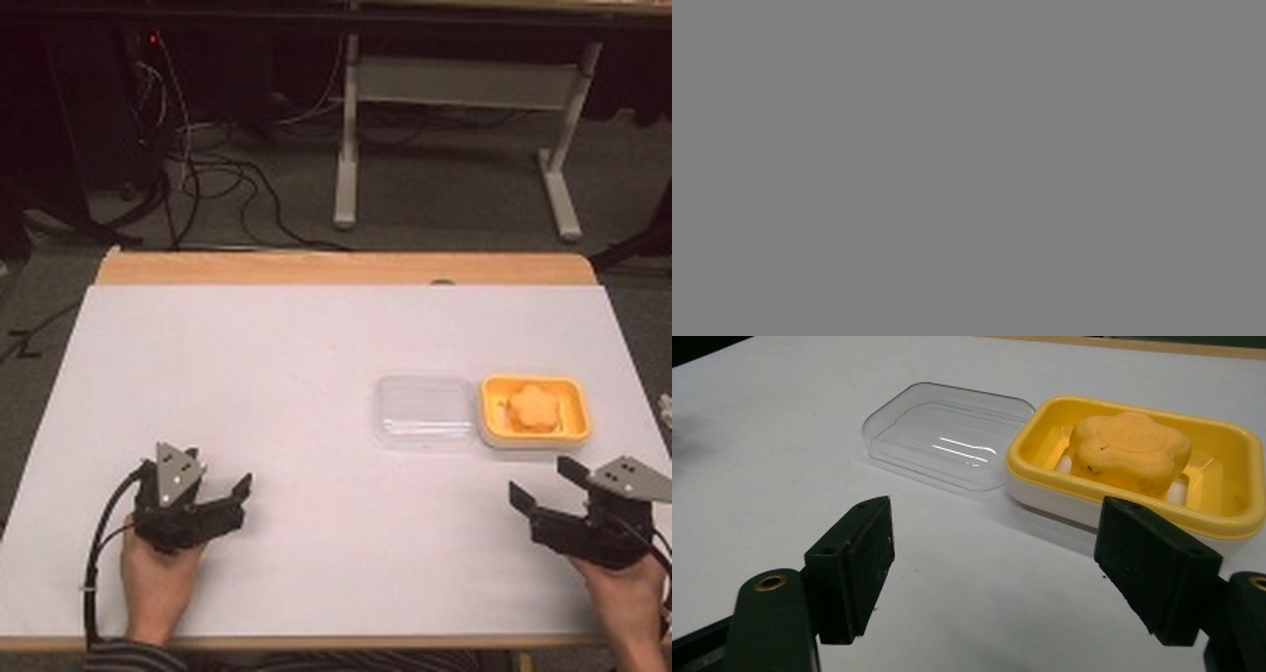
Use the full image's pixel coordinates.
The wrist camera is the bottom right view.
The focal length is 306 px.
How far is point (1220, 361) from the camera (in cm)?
31.4
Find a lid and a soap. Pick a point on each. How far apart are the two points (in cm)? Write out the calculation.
Lid: pixel (944, 434), depth ≈ 26.5 cm
Soap: pixel (1128, 451), depth ≈ 15.9 cm
Gap in the image plane ≈ 11.0 cm
Depth gap = 26.5 - 15.9 = 10.6 cm
Total distance = √(gap in the image plane² + depth gap²) = √(11.0² + 10.6²) = 15.3 cm
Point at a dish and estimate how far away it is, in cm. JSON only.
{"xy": [1225, 525], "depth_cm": 13.4}
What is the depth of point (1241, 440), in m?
0.176
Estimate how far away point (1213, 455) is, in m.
0.191
